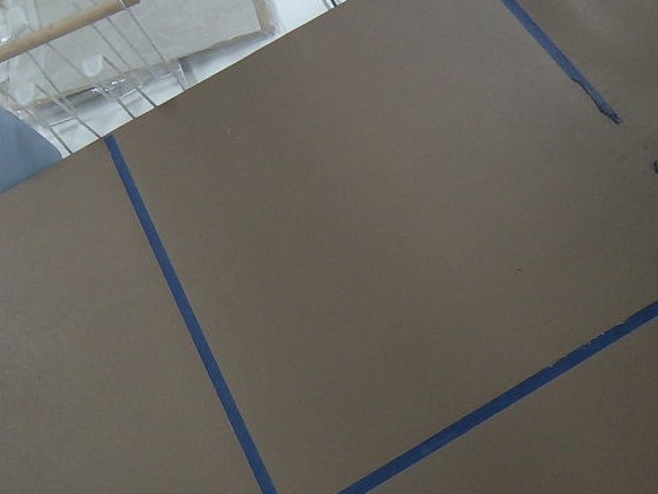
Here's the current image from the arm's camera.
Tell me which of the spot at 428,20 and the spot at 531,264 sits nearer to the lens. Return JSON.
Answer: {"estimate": "spot at 531,264"}
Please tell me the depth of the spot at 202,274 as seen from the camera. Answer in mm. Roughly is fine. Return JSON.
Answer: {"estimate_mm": 540}
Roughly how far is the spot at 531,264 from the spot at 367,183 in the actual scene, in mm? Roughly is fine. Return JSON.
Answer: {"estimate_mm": 155}
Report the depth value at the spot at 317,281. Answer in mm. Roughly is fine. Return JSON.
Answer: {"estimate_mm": 520}
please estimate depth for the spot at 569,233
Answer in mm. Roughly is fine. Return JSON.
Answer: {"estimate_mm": 496}
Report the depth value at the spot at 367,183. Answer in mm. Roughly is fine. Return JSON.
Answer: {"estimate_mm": 542}
